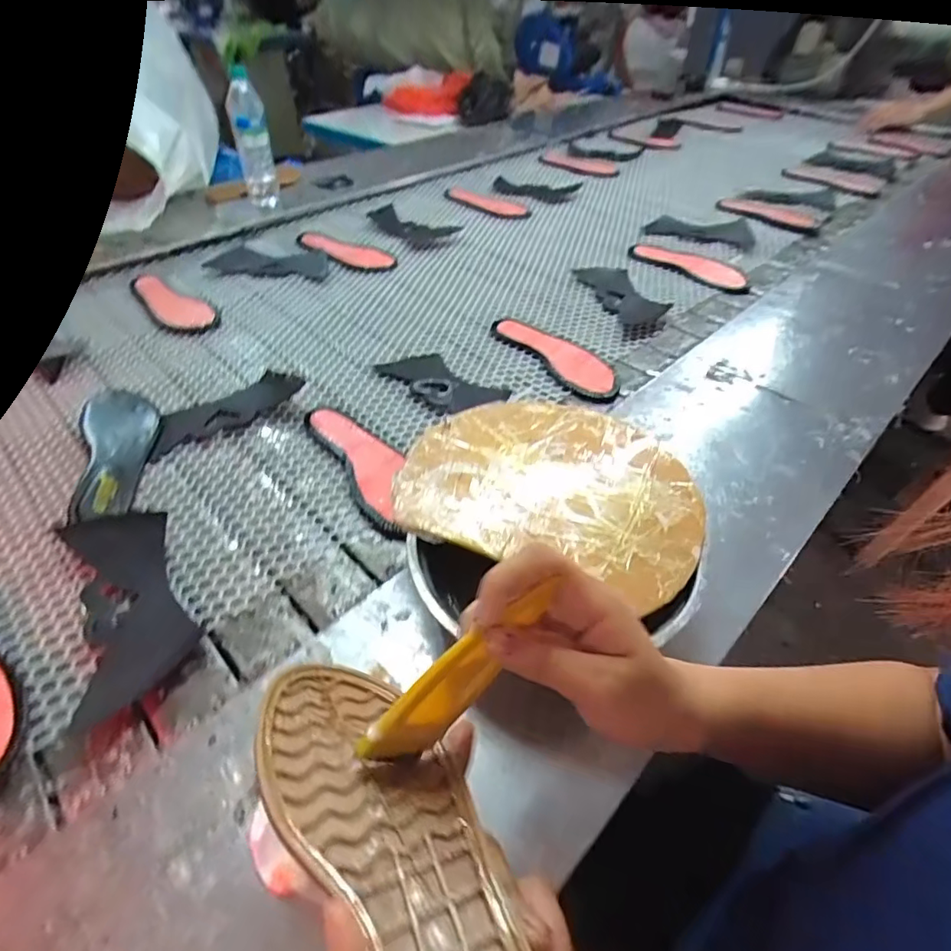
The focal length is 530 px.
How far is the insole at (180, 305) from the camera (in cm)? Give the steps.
Endpoints: (132, 283), (215, 325)
Real span ≈ 14.8 cm
Span in pixels = √((215 - 132)² + (325 - 283)²) = 93 px
Depth = focal length · real span / span in pixels = 530 · 14.8 / 93 = 84.3 cm
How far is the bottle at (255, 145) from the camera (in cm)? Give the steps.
Endpoints: (234, 64), (270, 209)
Real span ≈ 28.9 cm
Span in pixels = √((270 - 234)² + (209 - 64)²) = 149 px
Depth = focal length · real span / span in pixels = 530 · 28.9 / 149 = 102.8 cm
